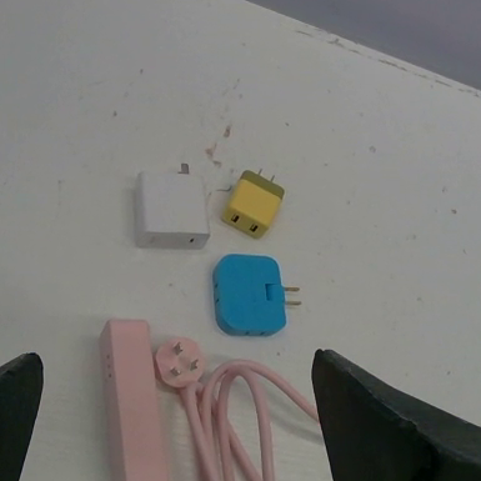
Should I advise someone starting from the yellow plug to search to the right in the image for the white adapter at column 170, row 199? no
If the white adapter slid into the yellow plug, which way would the yellow plug get knocked from the camera's view, right or left? right
